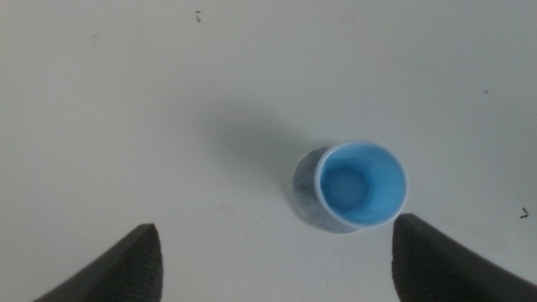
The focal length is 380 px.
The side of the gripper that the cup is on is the right.
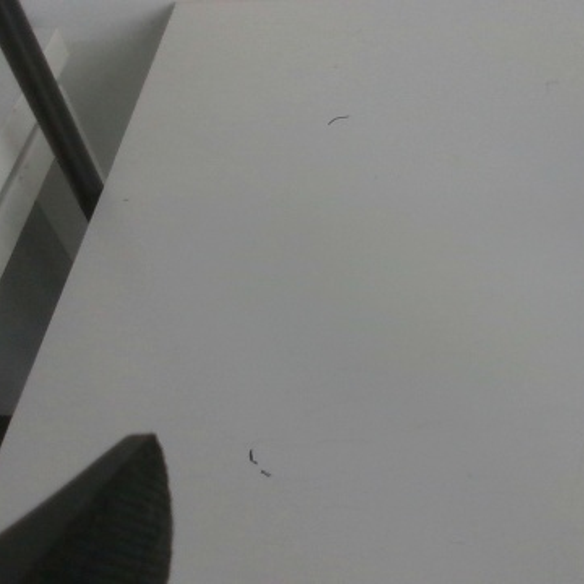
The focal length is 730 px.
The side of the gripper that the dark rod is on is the left.
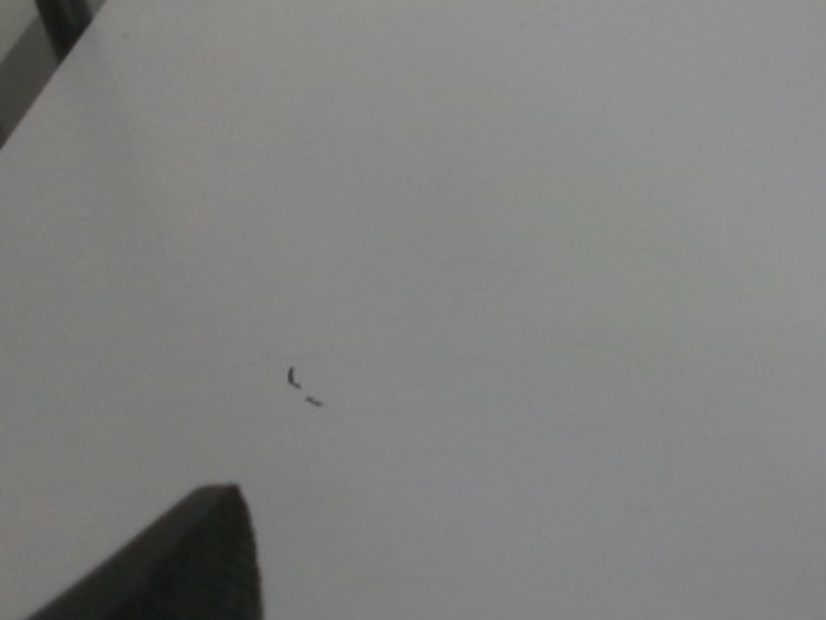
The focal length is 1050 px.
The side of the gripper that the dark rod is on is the left.
